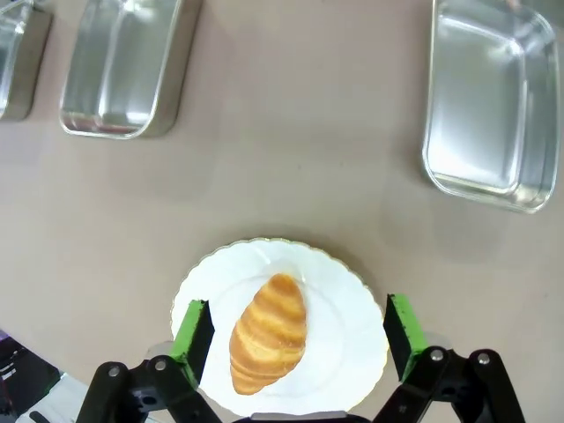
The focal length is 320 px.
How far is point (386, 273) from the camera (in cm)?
28.2
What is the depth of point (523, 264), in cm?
25.5
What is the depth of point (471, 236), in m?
0.263
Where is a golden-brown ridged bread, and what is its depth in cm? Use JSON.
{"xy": [267, 344], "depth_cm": 26.5}
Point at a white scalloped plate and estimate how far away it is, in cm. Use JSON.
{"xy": [339, 369], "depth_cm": 29.3}
